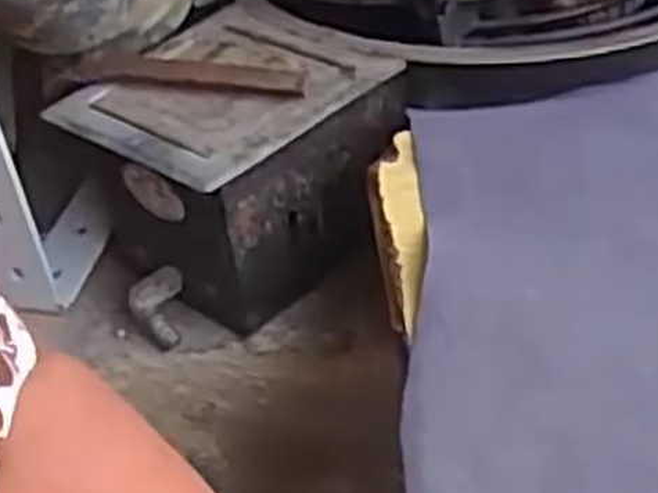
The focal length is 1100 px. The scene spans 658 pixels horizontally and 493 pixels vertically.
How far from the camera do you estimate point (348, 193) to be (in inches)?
23.70

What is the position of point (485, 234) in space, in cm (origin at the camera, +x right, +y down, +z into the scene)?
(6.9, -0.5, 48.9)

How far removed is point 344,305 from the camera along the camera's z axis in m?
0.59

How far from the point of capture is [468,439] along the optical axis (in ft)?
1.28

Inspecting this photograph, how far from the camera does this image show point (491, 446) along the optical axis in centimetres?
38.6

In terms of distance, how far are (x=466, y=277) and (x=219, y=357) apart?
176 millimetres

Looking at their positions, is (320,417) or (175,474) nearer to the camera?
(175,474)

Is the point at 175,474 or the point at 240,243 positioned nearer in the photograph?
the point at 175,474

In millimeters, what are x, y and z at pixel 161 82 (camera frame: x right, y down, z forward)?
(-87, -85, 573)

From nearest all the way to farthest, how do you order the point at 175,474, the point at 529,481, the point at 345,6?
the point at 175,474, the point at 529,481, the point at 345,6

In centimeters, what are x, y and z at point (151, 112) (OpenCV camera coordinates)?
(-9.0, -6.8, 56.2)

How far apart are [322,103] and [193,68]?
0.237 ft

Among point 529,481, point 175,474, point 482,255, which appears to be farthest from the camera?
point 482,255

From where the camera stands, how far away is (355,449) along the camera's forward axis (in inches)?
25.81

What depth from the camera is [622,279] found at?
0.46 meters

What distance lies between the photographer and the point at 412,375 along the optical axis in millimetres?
422

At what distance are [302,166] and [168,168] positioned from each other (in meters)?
0.08

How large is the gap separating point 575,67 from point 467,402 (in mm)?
246

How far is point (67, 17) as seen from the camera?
525 mm

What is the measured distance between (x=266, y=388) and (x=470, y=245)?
16.9 centimetres

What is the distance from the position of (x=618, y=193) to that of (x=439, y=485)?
195 millimetres

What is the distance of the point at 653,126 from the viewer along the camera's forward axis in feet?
1.84
